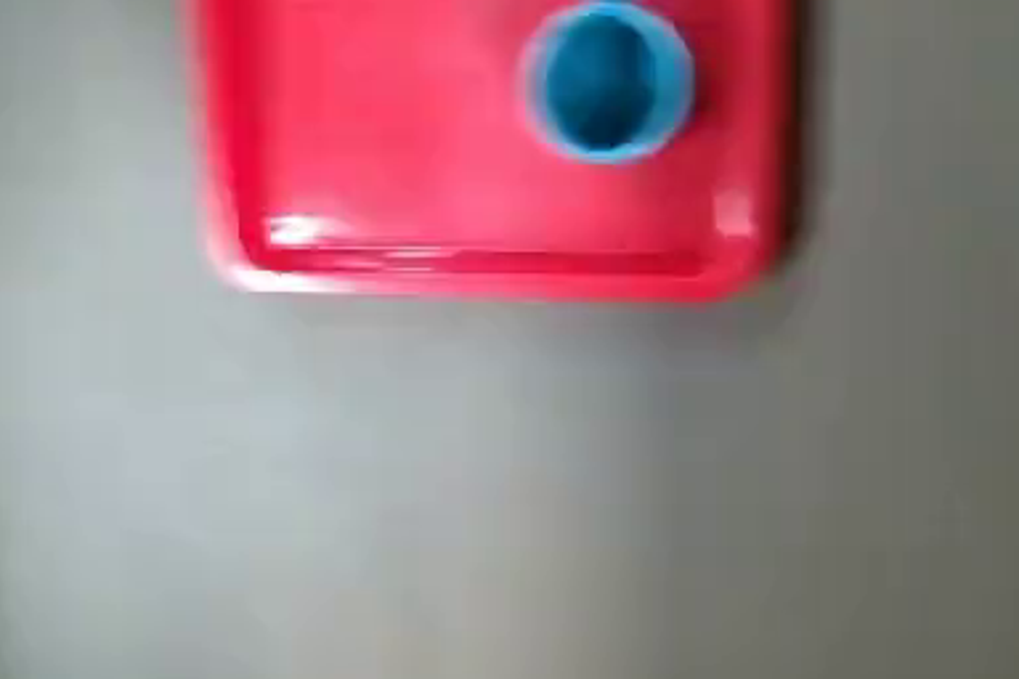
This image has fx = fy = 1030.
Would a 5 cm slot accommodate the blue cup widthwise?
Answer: no
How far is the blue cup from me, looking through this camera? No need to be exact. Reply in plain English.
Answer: The z-distance from the camera to the blue cup is 55 cm.
